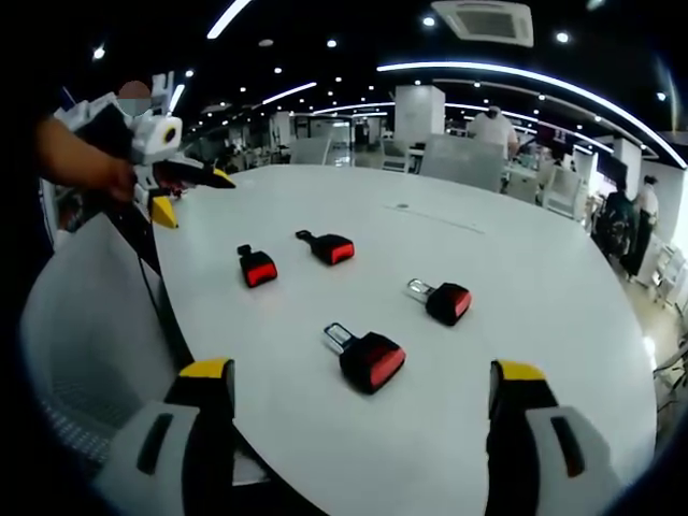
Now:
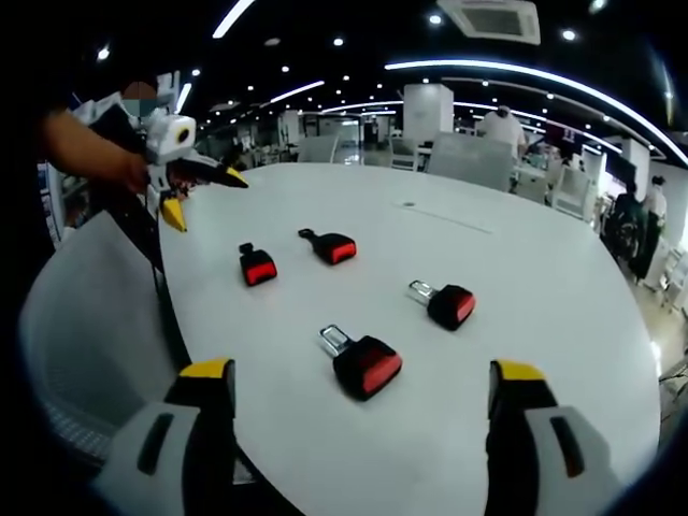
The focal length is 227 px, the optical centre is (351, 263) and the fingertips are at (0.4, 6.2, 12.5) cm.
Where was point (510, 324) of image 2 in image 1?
[505, 319]
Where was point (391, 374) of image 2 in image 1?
[395, 368]
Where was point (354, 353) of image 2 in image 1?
[358, 349]
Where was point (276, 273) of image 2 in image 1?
[277, 274]
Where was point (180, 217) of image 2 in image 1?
[171, 214]
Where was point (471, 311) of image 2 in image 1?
[468, 307]
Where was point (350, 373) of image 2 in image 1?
[357, 368]
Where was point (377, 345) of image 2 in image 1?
[382, 341]
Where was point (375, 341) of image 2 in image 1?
[379, 337]
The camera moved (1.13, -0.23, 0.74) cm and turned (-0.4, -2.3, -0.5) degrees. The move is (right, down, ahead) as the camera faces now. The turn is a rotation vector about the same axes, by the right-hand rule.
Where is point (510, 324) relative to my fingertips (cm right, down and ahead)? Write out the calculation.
Same point in image 1: (505, 319)
Lens distortion: too large to triangulate
Estimated depth ≈ 23.0 cm
Right of the camera ≈ 20.1 cm
Down from the camera ≈ 7.7 cm
From the fingertips = (right, down, depth) − fingertips = (20.1, 7.7, 23.0) − (0.4, 6.2, 12.5) = (19.7, 1.5, 10.5) cm
Is that point where the fingertips would close? no
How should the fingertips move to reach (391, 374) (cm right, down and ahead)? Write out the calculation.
Same point in image 1: (395, 368)
Lens distortion: small
Corrected for the turn = (395, 368) rotated by (0.4, 2.3, 0.5) degrees = (403, 367)
Disparity in x = 403 − 391 = 12 px
Pixels from centre = 403 − 351 = 52 px
Depth = (focal length × move right − pixels from centre × move ahead) ÷ disparity = (227 × 1.13 − 52 × 0.74) ÷ 12 = (256.51 − 38.48) ÷ 12 = 218.03 ÷ 12 = 18.2 cm
Right of the camera ≈ 3.5 cm
Down from the camera ≈ 9.8 cm
From the fingertips = (right, down, depth) − fingertips = (3.5, 9.8, 18.2) − (0.4, 6.2, 12.5) = (3.1, 3.6, 5.7) cm
Is that point where the fingertips would close? no
